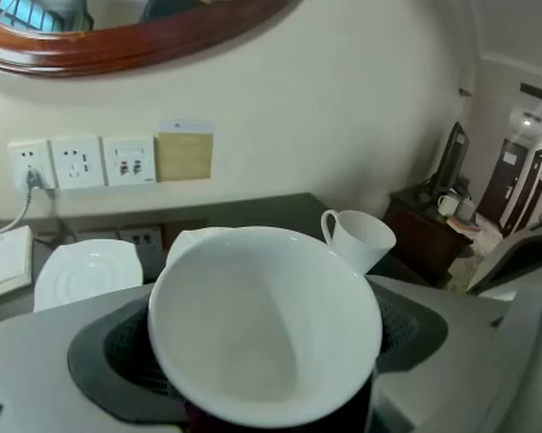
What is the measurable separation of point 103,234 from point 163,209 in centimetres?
12.6

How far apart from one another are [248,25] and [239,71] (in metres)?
0.09

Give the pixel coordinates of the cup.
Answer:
[264,331]

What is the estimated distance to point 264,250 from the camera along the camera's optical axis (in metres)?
0.11

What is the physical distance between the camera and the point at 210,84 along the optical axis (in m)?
0.27

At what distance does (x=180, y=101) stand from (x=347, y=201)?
26.25 inches

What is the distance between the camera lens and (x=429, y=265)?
82.7 centimetres

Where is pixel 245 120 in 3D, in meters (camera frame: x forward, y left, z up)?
(0.338, 0.051, 0.192)

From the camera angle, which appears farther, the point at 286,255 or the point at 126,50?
the point at 126,50

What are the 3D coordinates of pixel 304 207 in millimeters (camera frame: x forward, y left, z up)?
(454, -84, 20)

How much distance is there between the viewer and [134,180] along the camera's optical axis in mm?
285

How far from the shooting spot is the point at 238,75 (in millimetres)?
279

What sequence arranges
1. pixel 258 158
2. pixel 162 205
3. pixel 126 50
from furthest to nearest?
1. pixel 258 158
2. pixel 162 205
3. pixel 126 50

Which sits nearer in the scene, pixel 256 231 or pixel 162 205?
pixel 256 231

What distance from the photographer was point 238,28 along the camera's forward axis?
0.693ft

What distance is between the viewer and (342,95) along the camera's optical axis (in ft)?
1.38

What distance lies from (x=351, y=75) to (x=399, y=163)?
2.103 feet

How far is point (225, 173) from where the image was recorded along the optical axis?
0.38 meters
